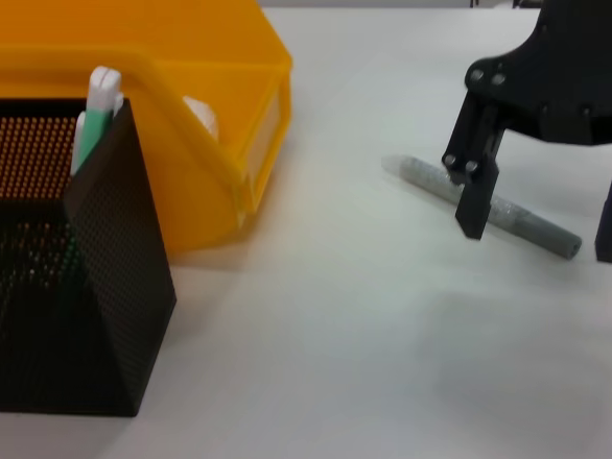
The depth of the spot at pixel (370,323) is 30.0 cm.
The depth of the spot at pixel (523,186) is 38.6 cm.
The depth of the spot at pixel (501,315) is 30.1 cm.
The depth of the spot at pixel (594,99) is 22.9 cm.
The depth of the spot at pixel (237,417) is 26.1 cm.
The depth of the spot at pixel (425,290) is 31.7 cm.
